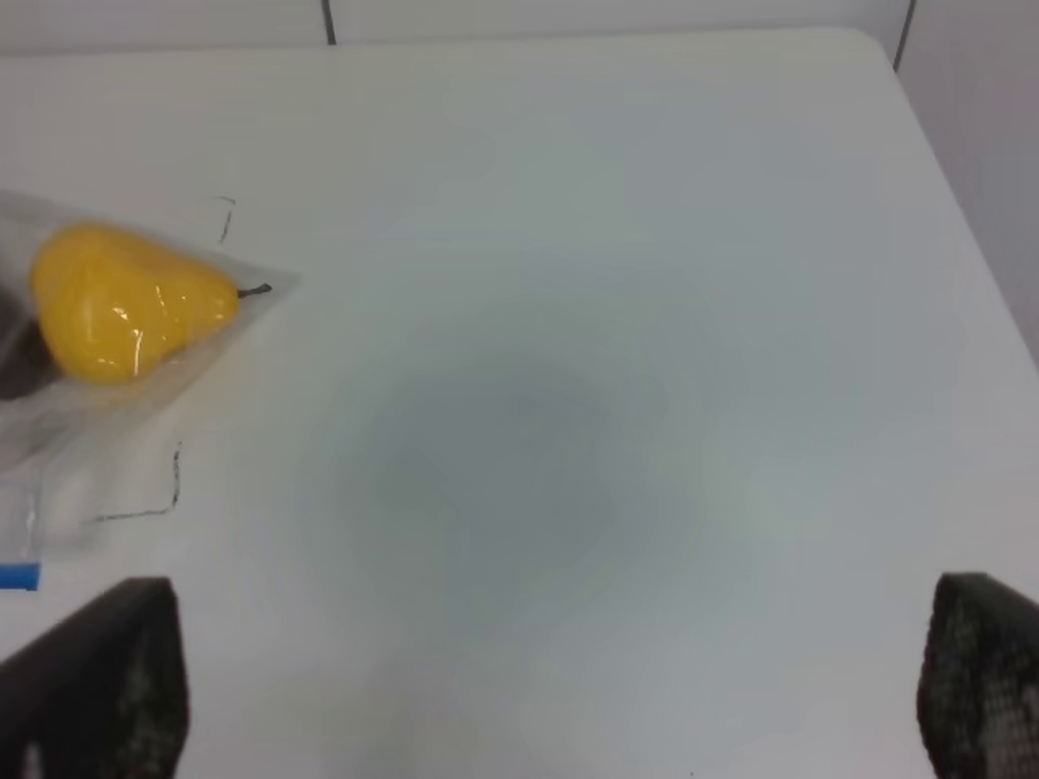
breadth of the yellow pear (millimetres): 76
